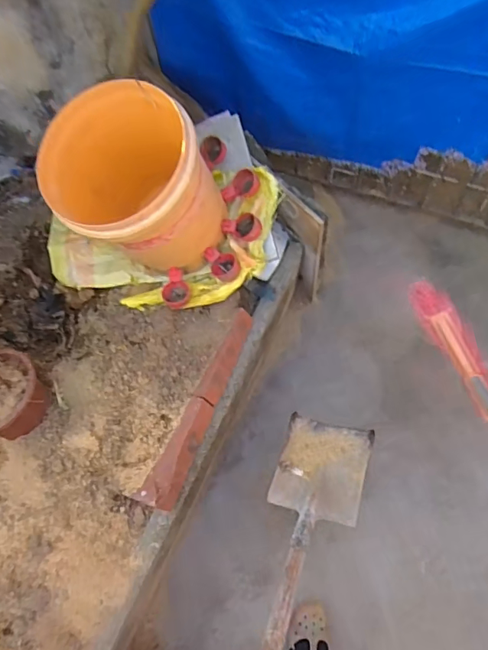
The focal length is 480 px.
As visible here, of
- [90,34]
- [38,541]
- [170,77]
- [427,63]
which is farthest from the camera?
[170,77]

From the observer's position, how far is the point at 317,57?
121.7 cm

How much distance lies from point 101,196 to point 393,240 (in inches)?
36.60

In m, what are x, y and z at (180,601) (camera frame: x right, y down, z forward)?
(-0.151, 0.661, 1.137)

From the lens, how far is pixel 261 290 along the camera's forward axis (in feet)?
3.94

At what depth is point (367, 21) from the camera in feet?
3.53

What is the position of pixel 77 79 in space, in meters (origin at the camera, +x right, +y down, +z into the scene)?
(-0.472, -0.695, 1.349)

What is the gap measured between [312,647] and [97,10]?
166.4 cm

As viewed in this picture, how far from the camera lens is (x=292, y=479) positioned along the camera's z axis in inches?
40.66

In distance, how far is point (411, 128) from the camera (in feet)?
4.25

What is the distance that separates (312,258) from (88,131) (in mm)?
623

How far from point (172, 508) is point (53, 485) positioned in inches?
10.00

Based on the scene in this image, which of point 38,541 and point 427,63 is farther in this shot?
point 427,63

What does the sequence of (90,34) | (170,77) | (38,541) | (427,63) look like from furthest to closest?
(170,77), (90,34), (427,63), (38,541)

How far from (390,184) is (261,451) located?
3.051 ft

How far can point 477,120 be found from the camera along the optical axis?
1.18 metres

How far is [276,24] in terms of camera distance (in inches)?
46.09

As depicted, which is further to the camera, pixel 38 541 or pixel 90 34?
pixel 90 34

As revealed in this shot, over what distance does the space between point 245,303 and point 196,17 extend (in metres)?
0.75

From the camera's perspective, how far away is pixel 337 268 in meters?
1.50

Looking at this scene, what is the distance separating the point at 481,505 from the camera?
1.19 m

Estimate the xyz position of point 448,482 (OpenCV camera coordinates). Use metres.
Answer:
(0.529, 0.406, 1.230)

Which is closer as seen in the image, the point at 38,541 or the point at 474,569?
the point at 38,541
